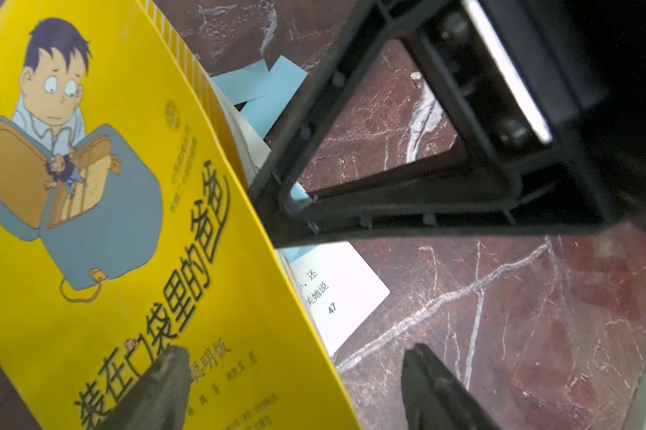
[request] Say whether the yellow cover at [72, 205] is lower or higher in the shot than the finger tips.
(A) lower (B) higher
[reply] B
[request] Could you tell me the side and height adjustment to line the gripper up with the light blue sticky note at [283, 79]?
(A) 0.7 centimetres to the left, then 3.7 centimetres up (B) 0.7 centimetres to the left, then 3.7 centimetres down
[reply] A
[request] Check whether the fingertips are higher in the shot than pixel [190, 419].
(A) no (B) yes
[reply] B
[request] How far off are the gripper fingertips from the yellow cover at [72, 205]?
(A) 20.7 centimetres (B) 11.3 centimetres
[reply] B
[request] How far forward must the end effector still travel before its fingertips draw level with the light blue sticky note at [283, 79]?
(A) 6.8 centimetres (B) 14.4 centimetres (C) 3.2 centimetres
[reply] B
